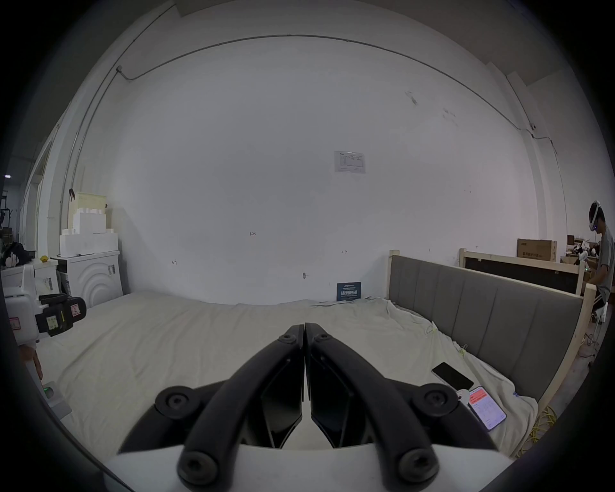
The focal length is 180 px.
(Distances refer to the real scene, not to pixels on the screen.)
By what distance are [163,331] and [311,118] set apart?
162.5 centimetres

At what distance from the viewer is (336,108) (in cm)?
115.7

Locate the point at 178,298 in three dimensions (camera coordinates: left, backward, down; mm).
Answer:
(962, -1097, 382)

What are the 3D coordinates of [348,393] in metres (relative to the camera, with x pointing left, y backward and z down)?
(-0.015, -0.054, 0.056)

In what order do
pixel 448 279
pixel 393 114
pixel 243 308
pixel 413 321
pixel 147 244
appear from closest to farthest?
pixel 448 279 → pixel 413 321 → pixel 243 308 → pixel 147 244 → pixel 393 114

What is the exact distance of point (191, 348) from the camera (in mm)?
555

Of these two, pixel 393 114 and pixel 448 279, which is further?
pixel 393 114

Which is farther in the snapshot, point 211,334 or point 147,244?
point 147,244

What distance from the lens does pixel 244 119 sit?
1.11 metres

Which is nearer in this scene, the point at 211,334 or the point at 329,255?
the point at 211,334

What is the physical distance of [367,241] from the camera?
1.24 meters

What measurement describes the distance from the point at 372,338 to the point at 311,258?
0.67 m

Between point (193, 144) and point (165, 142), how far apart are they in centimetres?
33.1

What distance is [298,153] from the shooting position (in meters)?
1.16

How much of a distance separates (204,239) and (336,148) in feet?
3.73

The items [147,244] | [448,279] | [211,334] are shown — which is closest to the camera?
[448,279]

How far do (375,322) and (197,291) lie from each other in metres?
1.20

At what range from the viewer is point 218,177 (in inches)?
44.47

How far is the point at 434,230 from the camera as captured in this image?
1.28 metres

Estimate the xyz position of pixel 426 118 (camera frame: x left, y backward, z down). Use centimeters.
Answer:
(-115.1, -121.9, -124.3)

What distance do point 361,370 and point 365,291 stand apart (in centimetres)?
128.9

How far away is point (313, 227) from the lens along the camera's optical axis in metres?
1.20

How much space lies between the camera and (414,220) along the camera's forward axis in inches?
49.51
